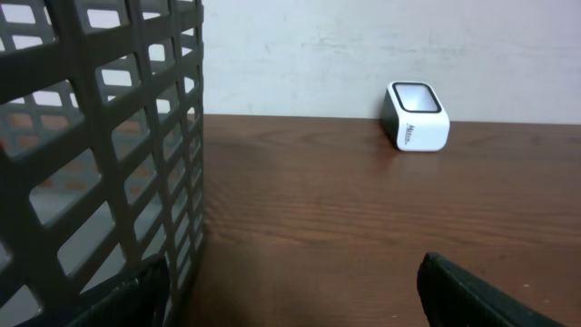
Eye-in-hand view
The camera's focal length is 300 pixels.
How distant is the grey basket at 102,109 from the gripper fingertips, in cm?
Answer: approximately 8.3 cm
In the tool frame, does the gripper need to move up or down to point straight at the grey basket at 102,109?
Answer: up
